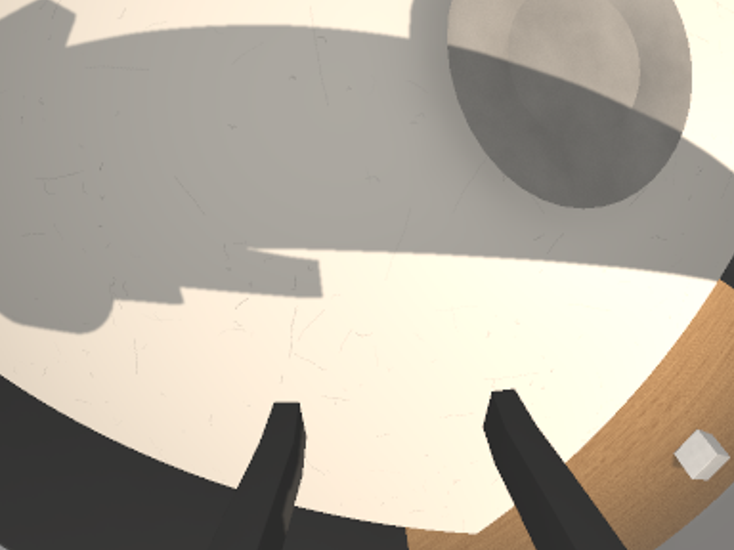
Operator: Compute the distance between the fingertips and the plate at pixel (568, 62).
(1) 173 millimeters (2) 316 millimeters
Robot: 1
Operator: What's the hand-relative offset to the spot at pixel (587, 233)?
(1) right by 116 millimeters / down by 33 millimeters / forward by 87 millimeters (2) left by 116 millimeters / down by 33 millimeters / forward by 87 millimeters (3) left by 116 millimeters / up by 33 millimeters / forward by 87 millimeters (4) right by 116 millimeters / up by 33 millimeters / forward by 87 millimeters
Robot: 4
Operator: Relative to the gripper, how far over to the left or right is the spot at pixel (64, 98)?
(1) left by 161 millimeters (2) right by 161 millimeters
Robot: 1
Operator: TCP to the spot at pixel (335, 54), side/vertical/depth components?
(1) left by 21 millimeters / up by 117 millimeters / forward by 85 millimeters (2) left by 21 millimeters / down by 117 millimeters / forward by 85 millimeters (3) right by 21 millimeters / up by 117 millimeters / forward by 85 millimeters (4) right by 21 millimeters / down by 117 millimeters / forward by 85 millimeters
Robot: 1
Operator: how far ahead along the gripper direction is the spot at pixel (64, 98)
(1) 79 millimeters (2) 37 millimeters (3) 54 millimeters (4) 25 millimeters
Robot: 1
